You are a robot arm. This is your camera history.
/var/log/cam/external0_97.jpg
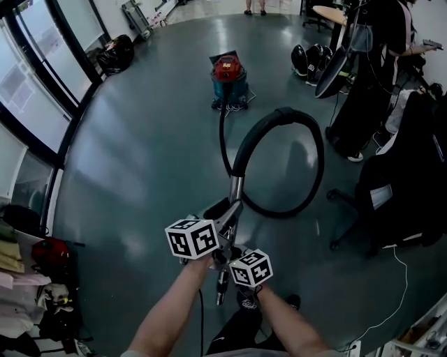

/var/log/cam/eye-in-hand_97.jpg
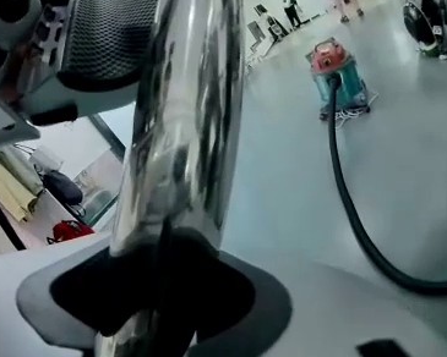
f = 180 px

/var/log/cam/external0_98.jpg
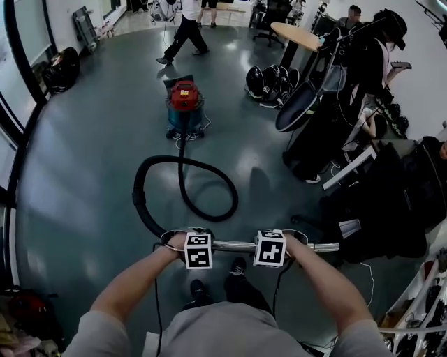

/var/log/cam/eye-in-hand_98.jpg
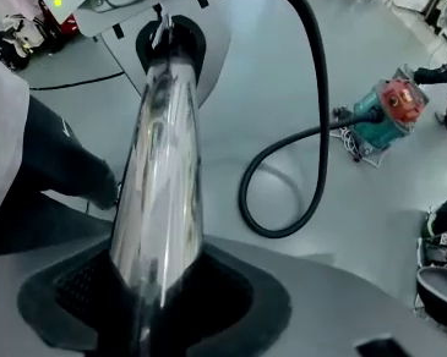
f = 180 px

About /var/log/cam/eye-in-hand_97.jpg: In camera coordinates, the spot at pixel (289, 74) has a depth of two hundred fifty-three centimetres.
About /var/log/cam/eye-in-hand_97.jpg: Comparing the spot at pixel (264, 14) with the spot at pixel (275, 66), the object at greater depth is the spot at pixel (264, 14).
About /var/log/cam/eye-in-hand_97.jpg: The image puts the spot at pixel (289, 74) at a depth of two hundred fifty-eight centimetres.
